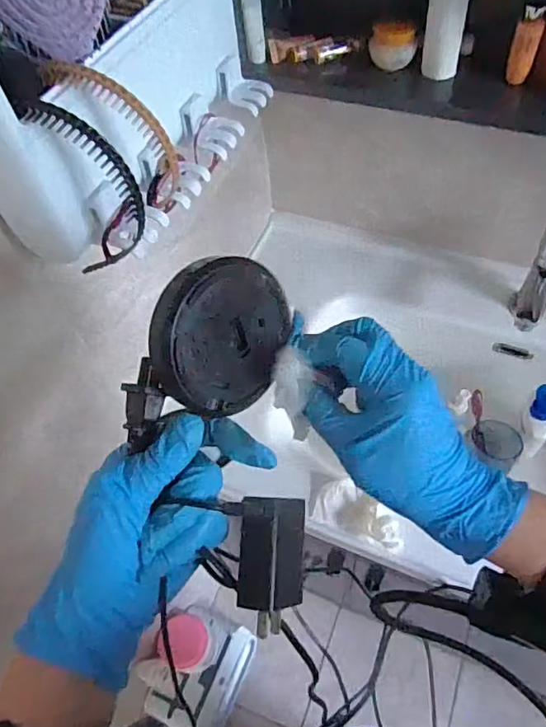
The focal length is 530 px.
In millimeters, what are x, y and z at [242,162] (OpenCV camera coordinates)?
(-46, -315, 824)

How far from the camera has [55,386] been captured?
0.55 metres

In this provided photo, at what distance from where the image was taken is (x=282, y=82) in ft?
2.12

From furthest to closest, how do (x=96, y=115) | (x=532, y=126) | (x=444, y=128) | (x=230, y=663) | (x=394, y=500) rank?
1. (x=230, y=663)
2. (x=444, y=128)
3. (x=532, y=126)
4. (x=96, y=115)
5. (x=394, y=500)

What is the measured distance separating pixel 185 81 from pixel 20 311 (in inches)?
10.17

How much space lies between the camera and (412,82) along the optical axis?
60.8 centimetres

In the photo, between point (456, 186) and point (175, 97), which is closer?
point (175, 97)

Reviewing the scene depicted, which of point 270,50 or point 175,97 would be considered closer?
point 175,97

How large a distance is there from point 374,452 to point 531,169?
64.6 cm

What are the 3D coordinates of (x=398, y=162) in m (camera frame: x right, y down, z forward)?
(0.202, -0.321, 0.832)

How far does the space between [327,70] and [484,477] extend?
1.793 feet

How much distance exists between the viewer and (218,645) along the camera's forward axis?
110.5cm

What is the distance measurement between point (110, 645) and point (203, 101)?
18.26 inches

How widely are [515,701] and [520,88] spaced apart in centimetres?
115.2

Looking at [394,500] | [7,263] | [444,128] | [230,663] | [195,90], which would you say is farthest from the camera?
[230,663]

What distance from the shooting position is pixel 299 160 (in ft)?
2.89

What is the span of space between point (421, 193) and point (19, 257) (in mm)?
632

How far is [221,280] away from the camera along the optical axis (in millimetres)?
267

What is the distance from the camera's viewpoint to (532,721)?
3.454ft

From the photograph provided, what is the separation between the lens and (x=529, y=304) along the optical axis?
2.277 feet

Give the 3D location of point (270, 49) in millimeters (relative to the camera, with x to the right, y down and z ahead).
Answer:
(-3, -377, 627)

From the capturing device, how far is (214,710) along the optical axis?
1.10m

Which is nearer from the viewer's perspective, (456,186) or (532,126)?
(532,126)
